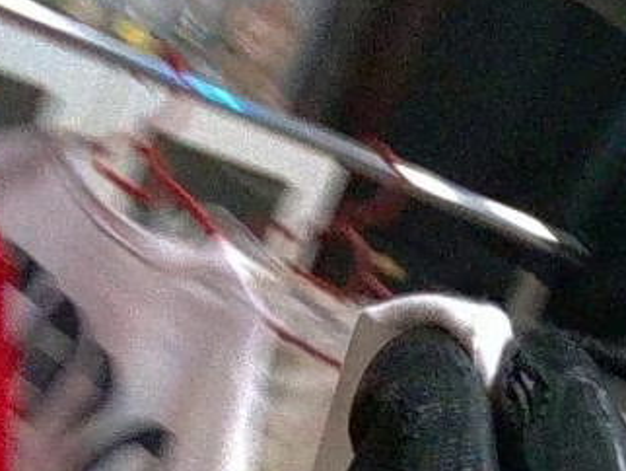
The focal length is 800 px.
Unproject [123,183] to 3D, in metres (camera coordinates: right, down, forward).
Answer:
(-0.141, -0.037, 0.625)

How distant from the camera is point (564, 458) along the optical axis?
0.067 meters

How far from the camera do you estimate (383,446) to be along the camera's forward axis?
0.067 metres

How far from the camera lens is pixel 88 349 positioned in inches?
23.79

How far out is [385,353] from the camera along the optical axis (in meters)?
0.083

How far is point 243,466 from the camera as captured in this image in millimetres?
523

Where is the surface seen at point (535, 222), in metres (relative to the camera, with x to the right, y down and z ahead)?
(0.215, -0.012, 0.747)

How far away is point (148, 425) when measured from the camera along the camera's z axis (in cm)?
55.7

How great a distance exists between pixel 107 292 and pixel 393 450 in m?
0.560

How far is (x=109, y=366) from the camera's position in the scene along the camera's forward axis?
587 millimetres

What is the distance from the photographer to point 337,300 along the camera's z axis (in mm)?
694

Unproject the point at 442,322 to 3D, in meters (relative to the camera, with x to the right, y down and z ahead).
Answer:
(0.015, 0.010, 0.091)

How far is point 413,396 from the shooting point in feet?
0.232
